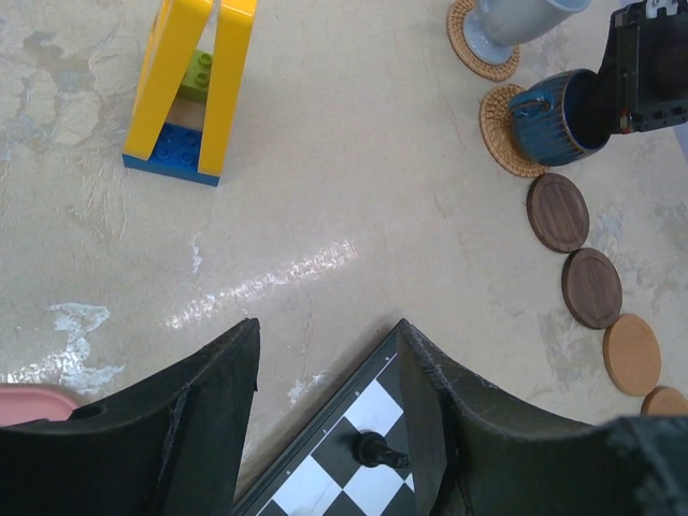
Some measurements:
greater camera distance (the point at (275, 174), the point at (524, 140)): the point at (524, 140)
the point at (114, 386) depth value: 26.7 centimeters
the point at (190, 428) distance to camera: 8.2 centimeters
